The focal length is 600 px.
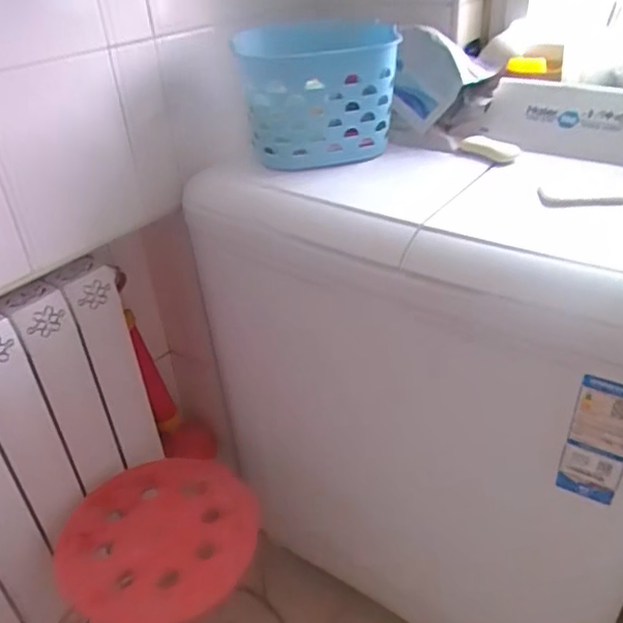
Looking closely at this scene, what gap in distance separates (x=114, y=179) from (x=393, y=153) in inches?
18.85

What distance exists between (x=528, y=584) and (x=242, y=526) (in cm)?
50.6

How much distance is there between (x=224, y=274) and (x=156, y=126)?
0.254 metres

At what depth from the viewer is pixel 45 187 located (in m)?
1.130

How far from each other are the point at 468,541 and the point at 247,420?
1.565 feet

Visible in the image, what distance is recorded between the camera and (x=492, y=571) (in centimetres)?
105.4

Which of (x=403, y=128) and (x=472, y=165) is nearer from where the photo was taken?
(x=472, y=165)

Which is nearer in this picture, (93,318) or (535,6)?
(93,318)

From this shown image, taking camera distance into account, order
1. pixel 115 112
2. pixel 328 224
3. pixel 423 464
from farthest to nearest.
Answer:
1. pixel 423 464
2. pixel 115 112
3. pixel 328 224

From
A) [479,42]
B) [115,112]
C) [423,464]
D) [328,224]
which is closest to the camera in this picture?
[328,224]

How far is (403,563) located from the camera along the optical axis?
1.147 metres

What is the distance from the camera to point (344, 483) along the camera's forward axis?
1.158m

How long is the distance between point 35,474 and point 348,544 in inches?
24.53

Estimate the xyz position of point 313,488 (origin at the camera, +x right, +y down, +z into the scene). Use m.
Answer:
(0.003, 0.358, 1.203)

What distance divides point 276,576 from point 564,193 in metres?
0.920

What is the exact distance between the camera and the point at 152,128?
89.3 cm

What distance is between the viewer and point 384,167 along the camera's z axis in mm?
971

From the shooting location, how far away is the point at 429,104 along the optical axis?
975mm

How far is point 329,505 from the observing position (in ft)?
3.916

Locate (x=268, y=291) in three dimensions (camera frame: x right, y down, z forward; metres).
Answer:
(-0.068, -0.032, 0.941)

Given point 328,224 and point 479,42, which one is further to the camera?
point 479,42

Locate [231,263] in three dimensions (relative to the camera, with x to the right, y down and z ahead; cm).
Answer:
(-12.8, -7.7, 95.2)

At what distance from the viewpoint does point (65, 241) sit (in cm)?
117.7
